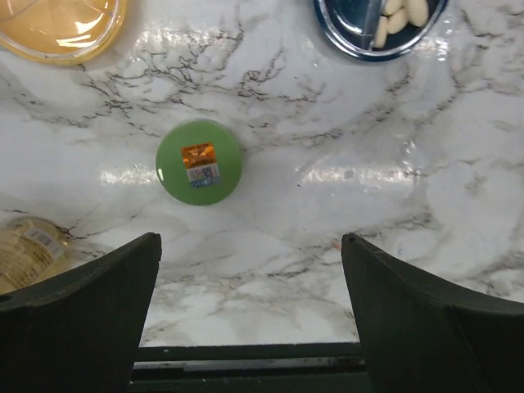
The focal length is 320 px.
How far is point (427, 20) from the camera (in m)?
0.17
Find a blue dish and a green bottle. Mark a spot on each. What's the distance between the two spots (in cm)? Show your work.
Blue dish: pixel (348, 20), depth: about 17.2 cm
Green bottle: pixel (199, 155), depth: about 18.1 cm
Difference in the image plane: about 10.9 cm
Depth difference = 18.1 - 17.2 = 0.9 cm
Total distance = sqrt(difference in the image plane^2 + depth difference^2) = sqrt(10.9^2 + 0.9^2) = 10.9 cm
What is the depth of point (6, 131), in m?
0.18
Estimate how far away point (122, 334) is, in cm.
10.9
